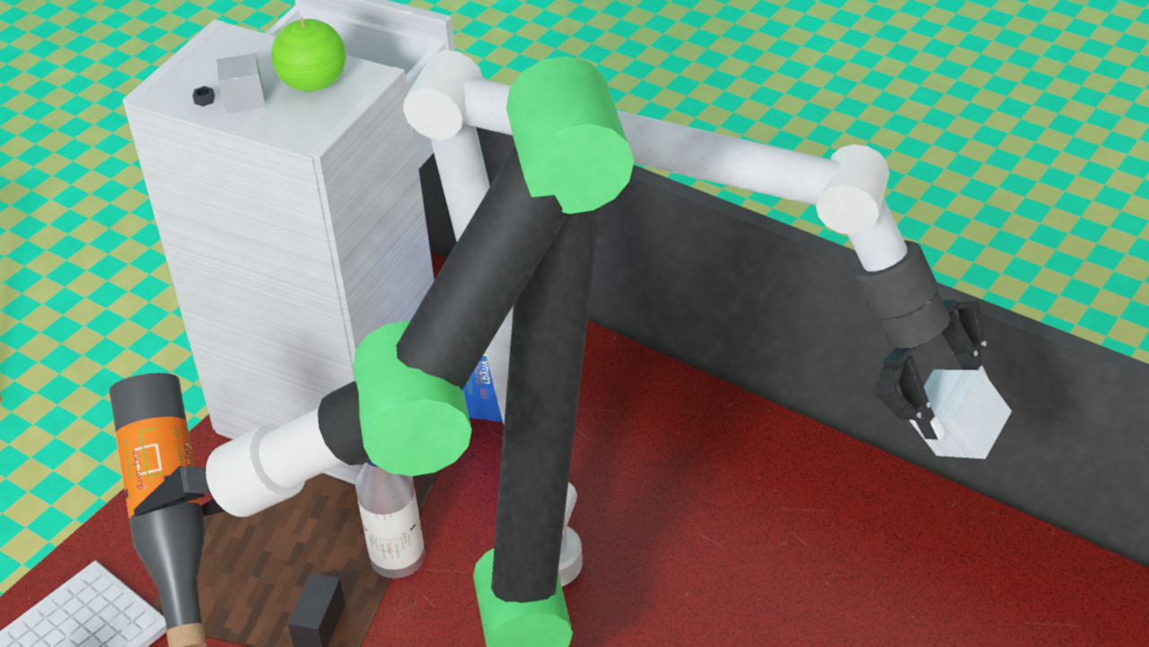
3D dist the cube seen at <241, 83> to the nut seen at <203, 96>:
0.05 m.
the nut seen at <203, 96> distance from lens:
1.73 m.
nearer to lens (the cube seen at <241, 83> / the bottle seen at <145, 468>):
The bottle.
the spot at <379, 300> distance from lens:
1.85 m.
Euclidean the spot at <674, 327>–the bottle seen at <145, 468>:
0.82 m.
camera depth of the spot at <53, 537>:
3.00 m.
